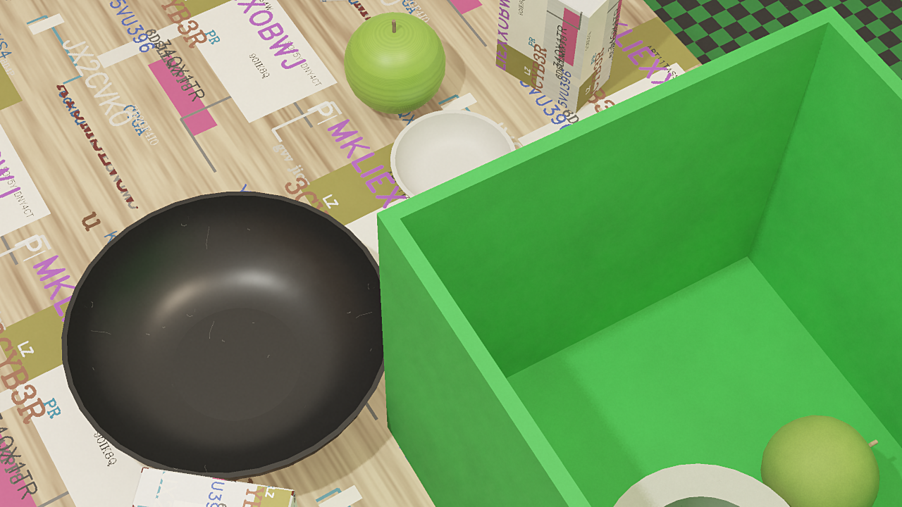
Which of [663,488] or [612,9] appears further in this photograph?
[612,9]

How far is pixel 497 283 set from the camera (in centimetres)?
75.0

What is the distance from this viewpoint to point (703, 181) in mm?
785

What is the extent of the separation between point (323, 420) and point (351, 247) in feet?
0.346

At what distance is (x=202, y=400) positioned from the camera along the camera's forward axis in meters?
0.839

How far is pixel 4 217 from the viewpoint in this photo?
0.912 m

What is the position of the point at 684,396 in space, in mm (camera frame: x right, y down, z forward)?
(138, 84, 847)

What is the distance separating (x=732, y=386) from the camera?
850mm

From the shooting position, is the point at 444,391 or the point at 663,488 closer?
the point at 444,391

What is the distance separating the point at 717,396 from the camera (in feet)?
2.778

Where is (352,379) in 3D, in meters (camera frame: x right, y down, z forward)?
(-0.057, 0.073, 0.832)

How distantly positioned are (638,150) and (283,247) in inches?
10.12

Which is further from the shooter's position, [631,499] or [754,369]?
[754,369]

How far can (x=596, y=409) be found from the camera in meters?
0.841

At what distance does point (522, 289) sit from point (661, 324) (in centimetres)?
13.8

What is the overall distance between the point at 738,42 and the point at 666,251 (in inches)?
50.03

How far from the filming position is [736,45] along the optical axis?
203.1 cm
